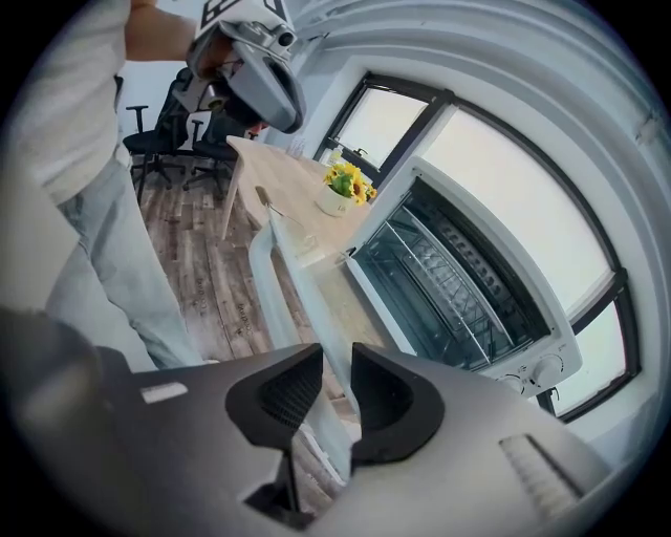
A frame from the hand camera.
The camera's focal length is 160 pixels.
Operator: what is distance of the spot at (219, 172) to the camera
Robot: About 1.442 metres
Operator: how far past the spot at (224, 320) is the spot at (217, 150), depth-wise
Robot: About 0.337 metres
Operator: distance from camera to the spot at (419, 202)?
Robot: About 0.249 metres
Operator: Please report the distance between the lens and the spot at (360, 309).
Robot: About 0.308 metres
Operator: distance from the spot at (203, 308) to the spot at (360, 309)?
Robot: About 0.919 metres
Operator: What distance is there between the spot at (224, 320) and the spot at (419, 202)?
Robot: About 1.016 metres
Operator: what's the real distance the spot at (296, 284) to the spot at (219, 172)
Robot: About 2.198 metres
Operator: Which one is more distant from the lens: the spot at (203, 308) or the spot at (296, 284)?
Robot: The spot at (203, 308)
